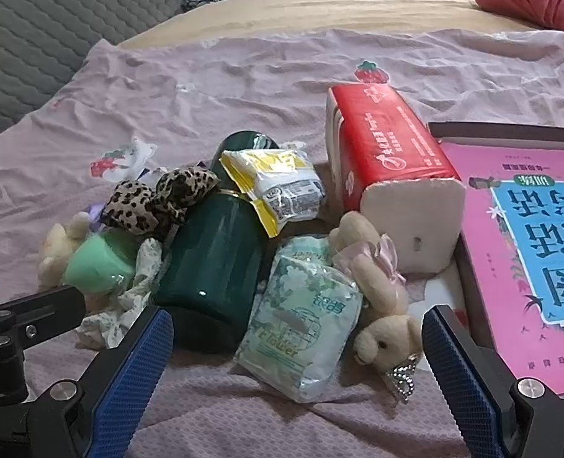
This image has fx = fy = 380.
the green-and-white tissue packet at (x=304, y=331) camera distance	21 centimeters
depth at the red tissue pack	26 centimeters
